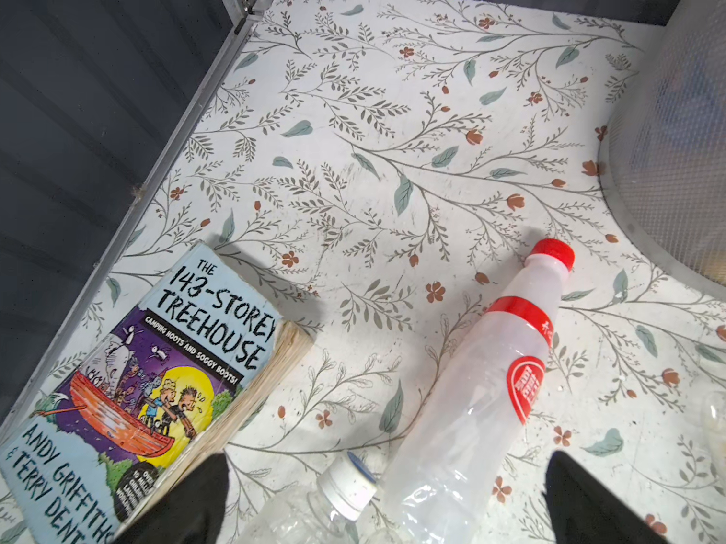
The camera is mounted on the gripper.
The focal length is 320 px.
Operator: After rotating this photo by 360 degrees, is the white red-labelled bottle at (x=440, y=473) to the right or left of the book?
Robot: right
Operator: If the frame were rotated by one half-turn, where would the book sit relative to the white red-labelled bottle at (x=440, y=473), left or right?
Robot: right
